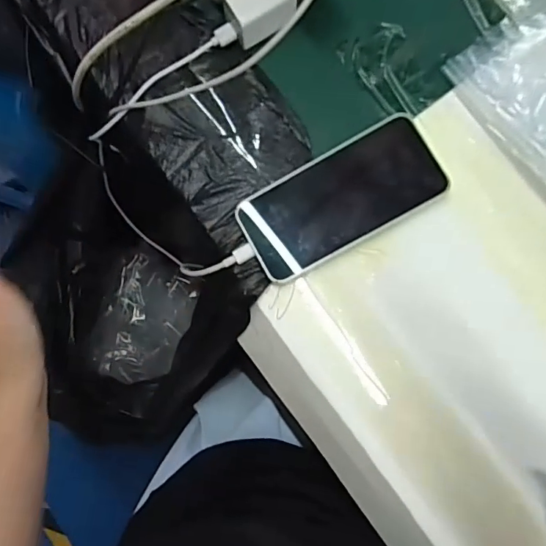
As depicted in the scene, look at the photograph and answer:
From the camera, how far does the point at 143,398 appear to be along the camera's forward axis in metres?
0.575

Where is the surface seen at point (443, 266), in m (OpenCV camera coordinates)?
(0.130, 0.000, 0.397)

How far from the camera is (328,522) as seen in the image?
1.120 ft

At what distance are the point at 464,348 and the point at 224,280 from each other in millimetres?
197

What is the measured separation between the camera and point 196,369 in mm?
465

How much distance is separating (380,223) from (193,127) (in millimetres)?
178

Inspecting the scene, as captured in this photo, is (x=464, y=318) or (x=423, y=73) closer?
(x=464, y=318)

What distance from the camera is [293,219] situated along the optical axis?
40.4 cm

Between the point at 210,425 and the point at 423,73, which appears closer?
the point at 423,73

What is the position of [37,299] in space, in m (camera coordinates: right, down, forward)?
(-0.313, 0.038, 0.606)

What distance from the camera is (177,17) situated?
0.432m

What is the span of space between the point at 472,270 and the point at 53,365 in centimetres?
53.0

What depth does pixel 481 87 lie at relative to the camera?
416mm

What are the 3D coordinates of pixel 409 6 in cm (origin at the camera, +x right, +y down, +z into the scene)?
(10.6, -21.0, 43.8)

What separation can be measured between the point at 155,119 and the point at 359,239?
0.202m

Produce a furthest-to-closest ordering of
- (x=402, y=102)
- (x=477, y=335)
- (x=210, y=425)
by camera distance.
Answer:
(x=210, y=425) → (x=402, y=102) → (x=477, y=335)

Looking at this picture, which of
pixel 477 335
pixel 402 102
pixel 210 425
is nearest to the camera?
pixel 477 335

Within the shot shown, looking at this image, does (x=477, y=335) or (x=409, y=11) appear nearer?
(x=477, y=335)

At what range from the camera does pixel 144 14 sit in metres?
0.426

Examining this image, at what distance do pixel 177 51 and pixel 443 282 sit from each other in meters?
0.293

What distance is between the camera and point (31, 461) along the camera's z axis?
1.087 feet

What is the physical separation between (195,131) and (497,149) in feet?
0.791

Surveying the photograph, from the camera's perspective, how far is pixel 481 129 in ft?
1.356
